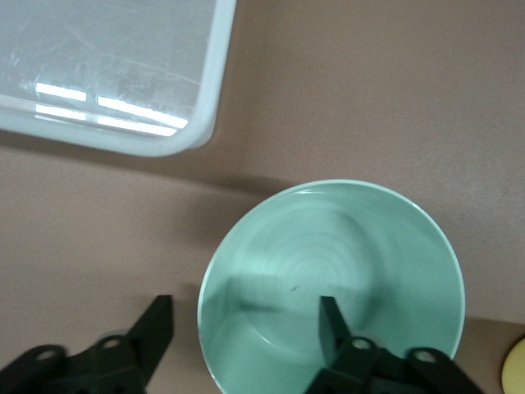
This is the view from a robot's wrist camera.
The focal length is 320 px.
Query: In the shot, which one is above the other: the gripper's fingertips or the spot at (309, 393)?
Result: the gripper's fingertips
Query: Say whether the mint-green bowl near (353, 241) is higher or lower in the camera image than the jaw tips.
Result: higher
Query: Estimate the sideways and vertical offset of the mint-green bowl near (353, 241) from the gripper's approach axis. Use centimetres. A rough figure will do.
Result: 6 centimetres to the right and 4 centimetres up
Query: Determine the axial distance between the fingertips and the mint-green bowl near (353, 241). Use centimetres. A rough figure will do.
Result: 2 centimetres
